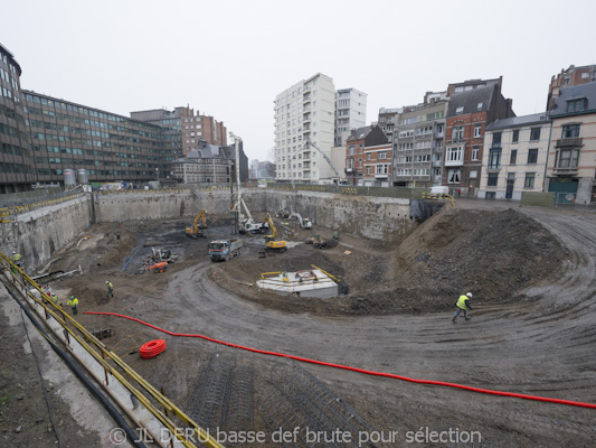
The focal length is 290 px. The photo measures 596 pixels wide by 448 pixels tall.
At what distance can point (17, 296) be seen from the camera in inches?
424

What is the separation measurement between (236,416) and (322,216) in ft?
131

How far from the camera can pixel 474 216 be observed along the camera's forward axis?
79.7ft

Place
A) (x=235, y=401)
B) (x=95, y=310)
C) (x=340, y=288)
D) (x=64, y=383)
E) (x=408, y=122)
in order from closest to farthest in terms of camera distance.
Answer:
(x=64, y=383), (x=235, y=401), (x=95, y=310), (x=340, y=288), (x=408, y=122)

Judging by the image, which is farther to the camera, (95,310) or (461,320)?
(95,310)

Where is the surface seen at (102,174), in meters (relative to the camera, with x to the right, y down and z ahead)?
(-53.65, -13.62, 77.36)

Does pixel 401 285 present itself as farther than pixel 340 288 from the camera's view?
No

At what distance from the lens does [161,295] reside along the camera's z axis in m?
19.1

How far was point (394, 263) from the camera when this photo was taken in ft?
83.5

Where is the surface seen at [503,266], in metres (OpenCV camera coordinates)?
(11.53, 2.36, 16.17)

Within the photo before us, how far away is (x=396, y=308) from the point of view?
50.3 ft

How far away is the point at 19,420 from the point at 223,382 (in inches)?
198

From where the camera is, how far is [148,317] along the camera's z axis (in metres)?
15.1

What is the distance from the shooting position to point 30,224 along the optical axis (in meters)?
25.8

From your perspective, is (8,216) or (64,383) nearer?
(64,383)

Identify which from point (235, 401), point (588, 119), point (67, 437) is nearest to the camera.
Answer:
point (67, 437)

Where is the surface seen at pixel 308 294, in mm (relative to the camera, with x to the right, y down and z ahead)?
(712, 5046, 20590)

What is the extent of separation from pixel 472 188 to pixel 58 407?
4675 centimetres

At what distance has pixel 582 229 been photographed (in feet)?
60.7

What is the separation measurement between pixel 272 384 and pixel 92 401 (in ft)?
16.5

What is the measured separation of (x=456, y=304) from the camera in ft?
45.3

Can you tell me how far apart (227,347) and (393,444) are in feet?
23.2

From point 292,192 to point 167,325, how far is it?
42861 mm
